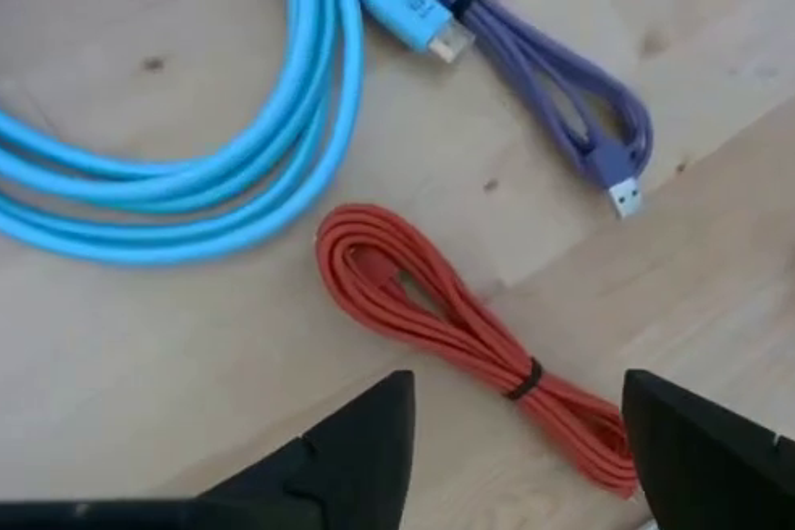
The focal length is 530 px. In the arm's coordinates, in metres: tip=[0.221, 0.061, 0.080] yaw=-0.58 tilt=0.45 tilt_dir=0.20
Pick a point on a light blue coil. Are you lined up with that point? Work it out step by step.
Light blue coil: at (159, 178)
Where the gripper would land: (426, 342)
Gap right in the picture: about -0.083 m
Gap up in the picture: about 0.053 m
Picture right, in the arm's axes = (cos(yaw), sin(yaw)) = (cos(-0.58), sin(-0.58)) = (0.836, -0.548)
Picture up, in the arm's axes = (-sin(yaw), cos(yaw)) = (0.548, 0.836)
Move = gap right * picture right + gap up * picture up = -0.083 * (0.836, -0.548) + 0.053 * (0.548, 0.836) = (-0.040, 0.090) m
Target = tip + move = (0.221, 0.061) + (-0.040, 0.090) = (0.181, 0.151) m
Length of the move = sqrt((-0.040)^2 + 0.090^2) = 0.098 m
Lined up (within 0.02 m)? 0.098 >= 0.02, so no
